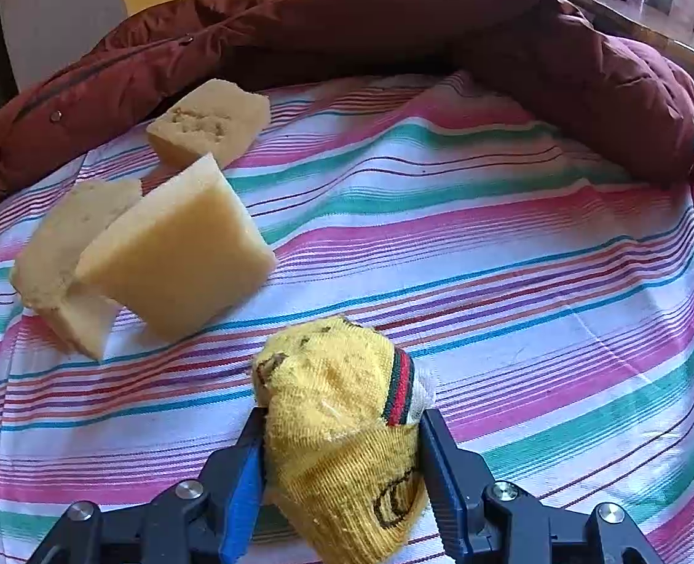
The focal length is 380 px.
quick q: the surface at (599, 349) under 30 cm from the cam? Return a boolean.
True
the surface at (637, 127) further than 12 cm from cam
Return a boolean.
True
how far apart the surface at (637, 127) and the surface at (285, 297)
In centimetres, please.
Somewhere around 22.6 cm.
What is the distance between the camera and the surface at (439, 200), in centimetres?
It's about 19.4 cm away.
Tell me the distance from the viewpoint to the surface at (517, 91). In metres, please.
Roughly 0.231 m.
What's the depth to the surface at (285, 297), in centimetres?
Estimated at 16.4 cm.
